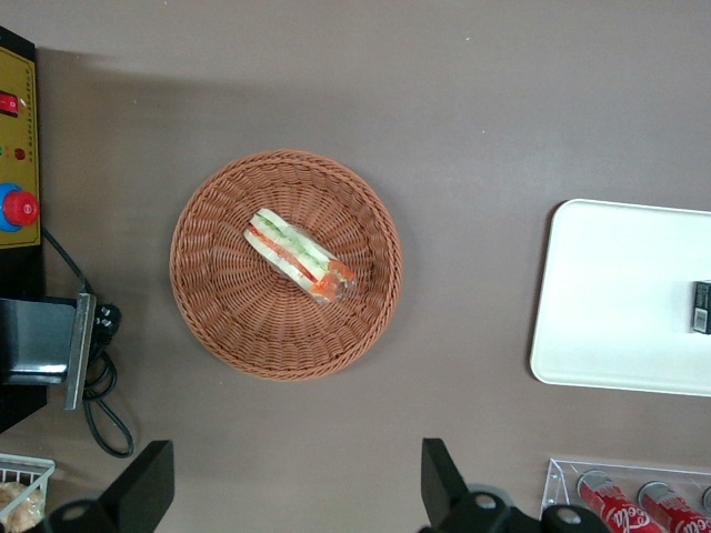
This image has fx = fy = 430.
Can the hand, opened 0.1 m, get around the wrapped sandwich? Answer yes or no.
Yes

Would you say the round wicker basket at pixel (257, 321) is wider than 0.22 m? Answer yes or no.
Yes

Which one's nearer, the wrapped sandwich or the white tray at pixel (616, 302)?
The wrapped sandwich

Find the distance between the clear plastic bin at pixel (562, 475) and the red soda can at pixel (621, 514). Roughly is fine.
0.10 m

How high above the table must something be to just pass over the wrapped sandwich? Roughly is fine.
0.13 m

